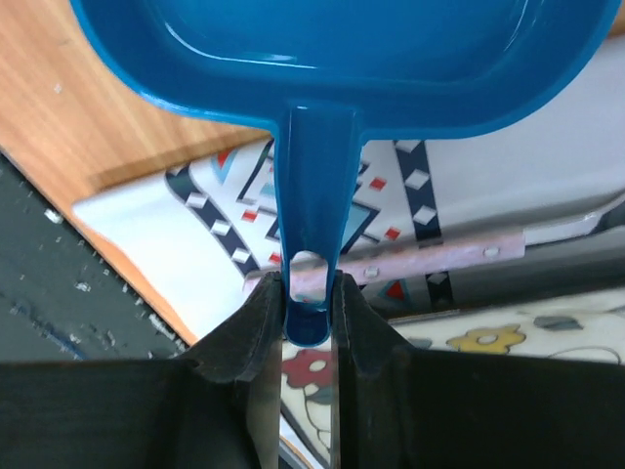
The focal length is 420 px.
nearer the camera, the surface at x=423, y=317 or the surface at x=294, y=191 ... surface at x=294, y=191
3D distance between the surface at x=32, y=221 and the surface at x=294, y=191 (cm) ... 12.9
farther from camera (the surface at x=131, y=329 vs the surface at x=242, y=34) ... surface at x=131, y=329
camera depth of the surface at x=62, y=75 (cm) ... 13.5
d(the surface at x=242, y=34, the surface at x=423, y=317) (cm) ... 12.5
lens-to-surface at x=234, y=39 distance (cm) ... 11.1
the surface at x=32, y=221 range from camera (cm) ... 17.5
